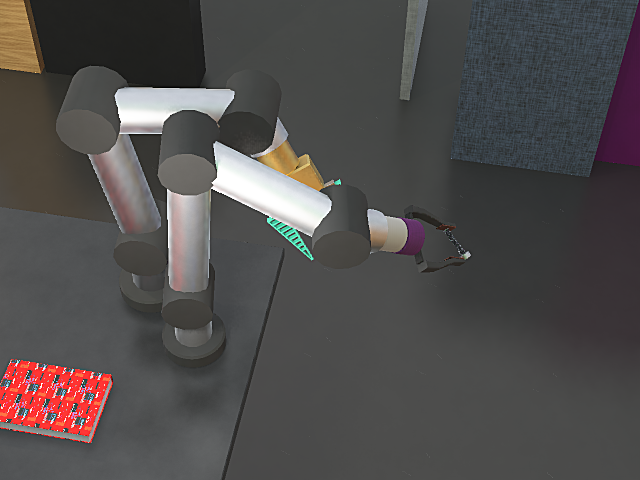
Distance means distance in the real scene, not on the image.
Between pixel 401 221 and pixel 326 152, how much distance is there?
1.86 metres

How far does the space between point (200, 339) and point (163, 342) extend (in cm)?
7.6

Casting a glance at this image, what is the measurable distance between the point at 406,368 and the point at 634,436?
64.1 centimetres

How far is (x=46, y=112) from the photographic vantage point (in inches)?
146.47

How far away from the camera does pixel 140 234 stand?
6.485 feet

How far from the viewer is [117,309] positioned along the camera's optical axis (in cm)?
211.6

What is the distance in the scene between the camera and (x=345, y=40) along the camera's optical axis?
4004 mm

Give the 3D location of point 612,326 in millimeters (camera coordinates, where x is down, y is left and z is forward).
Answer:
(253, -855, 3134)

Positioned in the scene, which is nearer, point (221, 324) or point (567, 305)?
point (221, 324)

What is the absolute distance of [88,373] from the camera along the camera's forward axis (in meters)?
1.98

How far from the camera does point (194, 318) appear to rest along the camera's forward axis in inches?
75.79

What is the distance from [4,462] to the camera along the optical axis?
188.8cm

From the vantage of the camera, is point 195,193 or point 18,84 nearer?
point 195,193

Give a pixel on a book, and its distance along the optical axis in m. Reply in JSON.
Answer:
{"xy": [52, 400], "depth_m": 1.945}

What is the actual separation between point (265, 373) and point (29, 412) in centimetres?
114.7

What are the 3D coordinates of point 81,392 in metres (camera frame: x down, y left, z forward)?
(0.278, 0.435, 1.957)

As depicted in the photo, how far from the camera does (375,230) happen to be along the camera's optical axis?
170.4 cm

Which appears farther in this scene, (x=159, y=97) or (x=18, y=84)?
(x=18, y=84)
